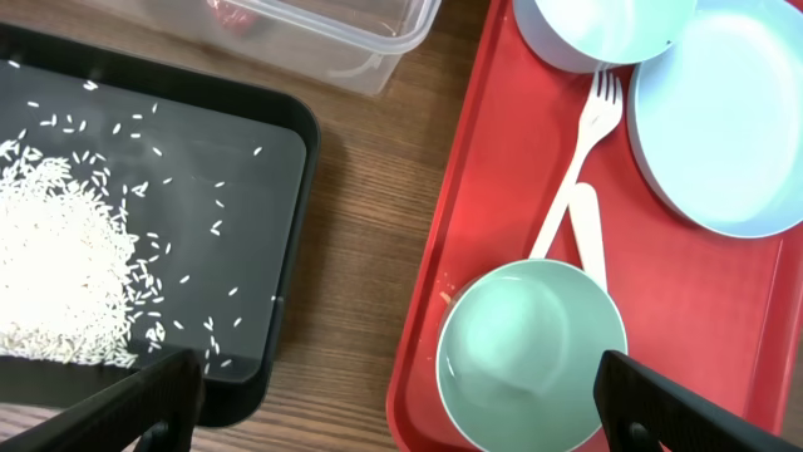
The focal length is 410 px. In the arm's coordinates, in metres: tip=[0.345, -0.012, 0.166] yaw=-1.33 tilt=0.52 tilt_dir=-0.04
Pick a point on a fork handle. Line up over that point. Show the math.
Fork handle: at (547, 232)
Spot straight below the gripper: (357, 290)
Gap right in the picture: about 0.132 m
Gap up in the picture: about 0.040 m
Picture right, in the arm's axes = (cos(yaw), sin(yaw)) = (cos(-1.33), sin(-1.33)) = (0.238, -0.971)
Picture up, in the arm's axes = (-sin(yaw), cos(yaw)) = (0.971, 0.238)
Move = gap right * picture right + gap up * picture up = 0.132 * (0.238, -0.971) + 0.040 * (0.971, 0.238) = (0.070, -0.119) m
Target = tip + move = (0.345, -0.012) + (0.070, -0.119) = (0.415, -0.131) m
Length of the move = sqrt(0.070^2 + (-0.119)^2) = 0.138 m
Lined up before moving (within 0.02 m)? 0.138 >= 0.02, so no
